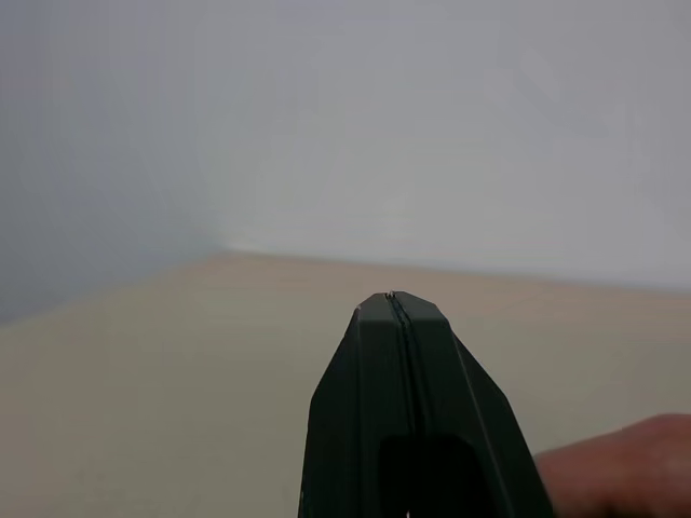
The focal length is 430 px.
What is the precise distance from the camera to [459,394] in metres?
0.06

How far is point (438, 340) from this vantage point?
0.07 m

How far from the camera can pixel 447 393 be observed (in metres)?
0.06

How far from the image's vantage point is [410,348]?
7.0 centimetres

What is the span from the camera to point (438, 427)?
0.06 meters

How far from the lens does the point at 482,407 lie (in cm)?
6.5

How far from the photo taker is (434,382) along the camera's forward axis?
65 millimetres

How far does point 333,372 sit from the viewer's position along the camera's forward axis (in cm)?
7.4
